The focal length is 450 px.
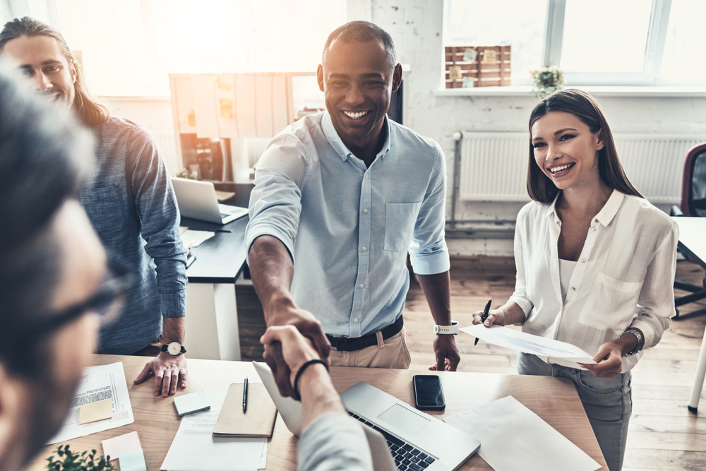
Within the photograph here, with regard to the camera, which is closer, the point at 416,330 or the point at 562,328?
the point at 562,328

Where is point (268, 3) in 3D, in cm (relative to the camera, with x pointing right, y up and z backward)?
(-71, 196, -379)

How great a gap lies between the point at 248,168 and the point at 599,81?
2.90 meters

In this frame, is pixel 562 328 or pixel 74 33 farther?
pixel 74 33

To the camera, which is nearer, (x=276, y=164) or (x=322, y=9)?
(x=276, y=164)

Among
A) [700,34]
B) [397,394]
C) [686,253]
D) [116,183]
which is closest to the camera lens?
[397,394]

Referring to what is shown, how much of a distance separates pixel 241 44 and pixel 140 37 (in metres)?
0.98

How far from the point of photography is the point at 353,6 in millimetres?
3514

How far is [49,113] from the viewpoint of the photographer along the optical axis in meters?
0.32

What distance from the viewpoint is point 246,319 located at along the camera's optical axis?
3.00 meters

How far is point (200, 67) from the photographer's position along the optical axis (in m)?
4.02

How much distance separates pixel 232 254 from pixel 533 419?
137 centimetres

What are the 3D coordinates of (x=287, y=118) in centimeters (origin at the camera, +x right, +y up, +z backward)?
(-39, 69, -267)

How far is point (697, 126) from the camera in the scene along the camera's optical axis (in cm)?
350

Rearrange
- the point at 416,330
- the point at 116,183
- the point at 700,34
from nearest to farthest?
the point at 116,183 → the point at 416,330 → the point at 700,34

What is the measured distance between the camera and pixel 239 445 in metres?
0.92

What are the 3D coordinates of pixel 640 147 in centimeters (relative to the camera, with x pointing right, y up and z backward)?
(225, 69, -351)

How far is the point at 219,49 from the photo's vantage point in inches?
156

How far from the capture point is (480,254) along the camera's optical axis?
398 cm

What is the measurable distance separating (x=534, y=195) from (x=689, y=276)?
2.86m

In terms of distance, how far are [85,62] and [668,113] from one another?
5.01m

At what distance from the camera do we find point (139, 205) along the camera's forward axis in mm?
1287

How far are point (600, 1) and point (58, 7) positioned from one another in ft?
15.2
